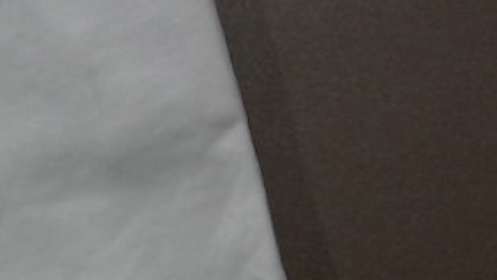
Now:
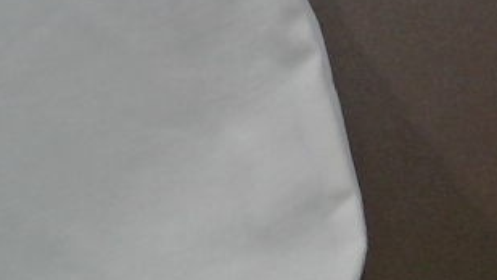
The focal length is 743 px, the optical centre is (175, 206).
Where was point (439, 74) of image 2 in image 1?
out of view
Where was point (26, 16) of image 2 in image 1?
out of view
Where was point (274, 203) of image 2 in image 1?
[114, 119]
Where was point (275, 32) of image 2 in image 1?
out of view
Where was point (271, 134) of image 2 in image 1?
[113, 24]
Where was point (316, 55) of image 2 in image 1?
out of view
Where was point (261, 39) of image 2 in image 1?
out of view
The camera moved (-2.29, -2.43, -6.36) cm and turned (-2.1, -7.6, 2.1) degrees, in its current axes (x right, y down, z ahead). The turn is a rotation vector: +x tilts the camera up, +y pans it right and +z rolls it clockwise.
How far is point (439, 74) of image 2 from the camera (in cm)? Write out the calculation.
In image 1: out of view, so can't triangulate
Depth ≈ 21.9 cm
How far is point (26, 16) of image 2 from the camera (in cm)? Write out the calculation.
In image 1: out of view, so can't triangulate
Depth ≈ 24.9 cm
